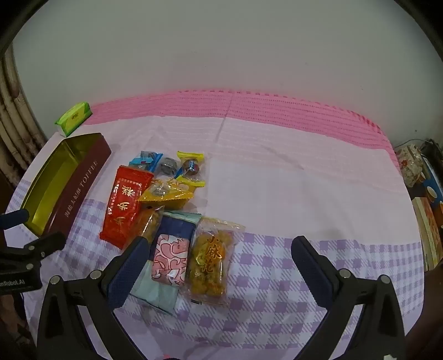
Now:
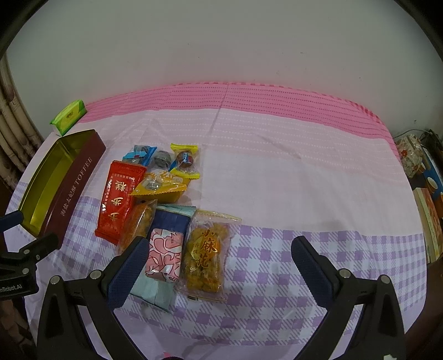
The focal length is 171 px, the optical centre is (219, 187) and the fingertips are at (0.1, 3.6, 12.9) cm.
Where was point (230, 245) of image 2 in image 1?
[234, 252]
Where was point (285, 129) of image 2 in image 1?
[288, 140]
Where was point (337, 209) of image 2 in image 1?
[336, 218]
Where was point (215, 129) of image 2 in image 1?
[221, 138]
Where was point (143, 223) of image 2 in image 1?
[150, 228]
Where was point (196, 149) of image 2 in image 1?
[202, 158]
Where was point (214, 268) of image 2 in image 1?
[218, 273]
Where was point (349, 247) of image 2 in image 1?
[348, 256]
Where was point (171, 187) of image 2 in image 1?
[177, 194]
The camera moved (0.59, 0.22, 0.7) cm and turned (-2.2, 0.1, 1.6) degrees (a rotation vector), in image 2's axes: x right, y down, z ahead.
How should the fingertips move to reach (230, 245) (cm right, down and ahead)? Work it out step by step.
In image 1: (234, 252)
Lens distortion: small
Without the rotation = (234, 252) rotated by (2.2, -0.1, -1.6) degrees = (235, 244)
Parallax in x = 235 - 230 = 5 px, too small to triangulate
Estimated depth ≈ 17.6 cm
Right of the camera ≈ 1.2 cm
Down from the camera ≈ 6.2 cm
From the fingertips = (right, down, depth) - fingertips = (1.2, 6.2, 17.6) - (0.1, 3.6, 12.9) = (1.1, 2.6, 4.7) cm
Between the fingers? no
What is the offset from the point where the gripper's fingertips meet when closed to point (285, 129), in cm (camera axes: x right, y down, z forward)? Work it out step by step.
In image 1: (288, 140)
Lens distortion: small
Without the rotation = (288, 140) rotated by (2.2, -0.1, -1.6) degrees = (287, 131)
Parallax in x = 287 - 285 = 2 px, too small to triangulate
Estimated depth ≈ 29.1 cm
Right of the camera ≈ 12.4 cm
Down from the camera ≈ -11.0 cm
From the fingertips = (right, down, depth) - fingertips = (12.4, -11.0, 29.1) - (0.1, 3.6, 12.9) = (12.3, -14.6, 16.2) cm
Between the fingers? no
